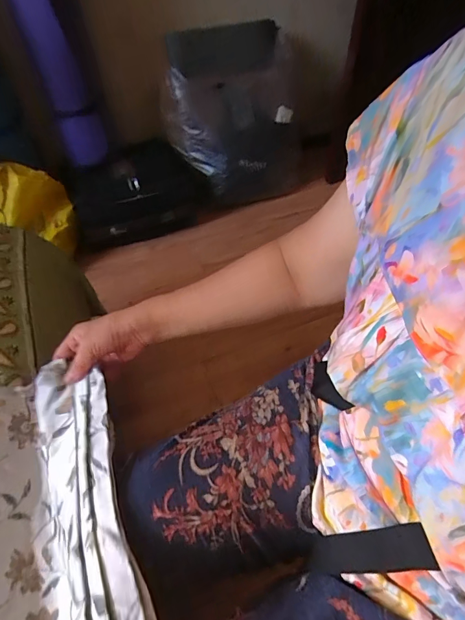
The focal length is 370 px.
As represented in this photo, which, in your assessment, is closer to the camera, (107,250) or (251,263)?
(251,263)

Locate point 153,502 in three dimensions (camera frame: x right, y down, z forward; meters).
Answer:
(-0.074, 0.181, 0.346)

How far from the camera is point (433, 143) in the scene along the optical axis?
0.24 metres

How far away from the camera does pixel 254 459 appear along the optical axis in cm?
37.7

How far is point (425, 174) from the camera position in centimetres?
24.9

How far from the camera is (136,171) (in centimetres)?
143.4

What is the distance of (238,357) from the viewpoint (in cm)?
109.9

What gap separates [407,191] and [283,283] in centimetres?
21.1

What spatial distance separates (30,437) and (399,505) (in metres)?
0.40

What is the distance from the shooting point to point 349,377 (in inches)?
12.12

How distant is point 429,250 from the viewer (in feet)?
0.83

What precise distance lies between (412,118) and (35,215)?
126.7 centimetres

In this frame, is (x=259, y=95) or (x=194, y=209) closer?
(x=259, y=95)

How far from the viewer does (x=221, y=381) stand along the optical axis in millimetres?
1076

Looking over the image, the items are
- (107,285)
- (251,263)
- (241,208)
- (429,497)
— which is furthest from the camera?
(241,208)

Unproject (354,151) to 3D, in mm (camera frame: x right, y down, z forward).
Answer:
(103, -134, 312)

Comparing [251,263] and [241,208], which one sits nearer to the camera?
[251,263]

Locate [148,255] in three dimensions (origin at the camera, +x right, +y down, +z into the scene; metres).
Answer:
(-0.316, -0.204, 1.389)

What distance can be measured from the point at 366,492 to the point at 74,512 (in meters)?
0.27

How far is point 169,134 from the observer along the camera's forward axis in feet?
4.69

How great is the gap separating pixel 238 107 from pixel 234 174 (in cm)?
23.9

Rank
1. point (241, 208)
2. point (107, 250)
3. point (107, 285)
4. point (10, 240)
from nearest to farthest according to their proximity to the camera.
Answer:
1. point (10, 240)
2. point (107, 285)
3. point (107, 250)
4. point (241, 208)

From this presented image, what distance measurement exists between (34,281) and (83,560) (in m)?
0.64
